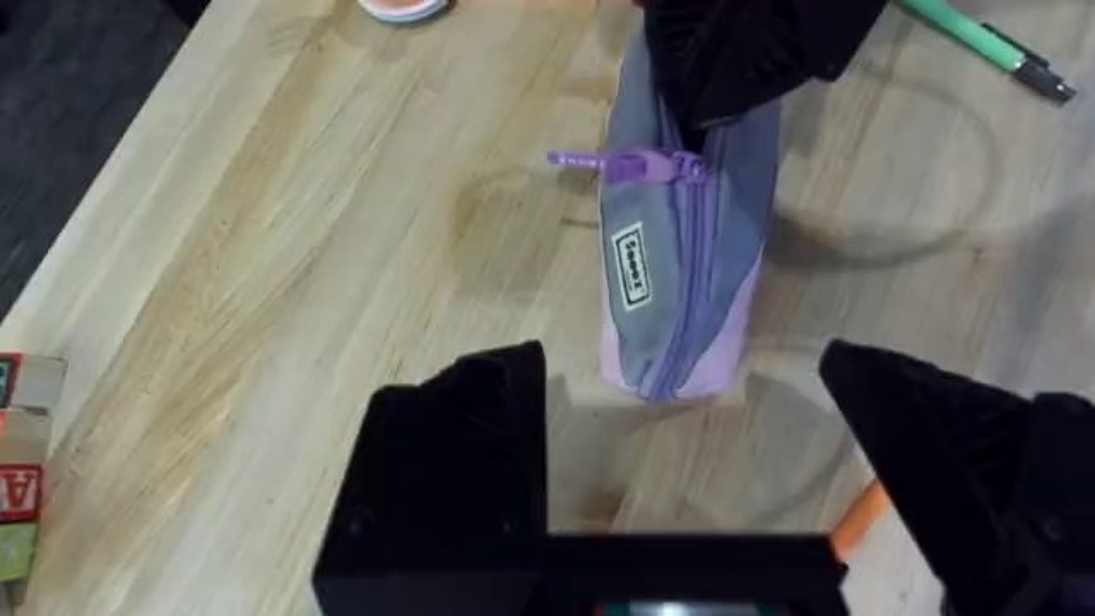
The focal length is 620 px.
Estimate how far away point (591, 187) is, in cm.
37.3
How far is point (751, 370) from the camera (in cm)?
33.4
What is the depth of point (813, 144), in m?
0.362
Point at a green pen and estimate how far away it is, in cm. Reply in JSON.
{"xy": [1029, 67], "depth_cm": 34.8}
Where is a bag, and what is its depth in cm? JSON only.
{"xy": [686, 202], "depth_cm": 26.6}
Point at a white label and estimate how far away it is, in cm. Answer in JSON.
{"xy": [628, 245], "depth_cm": 29.4}
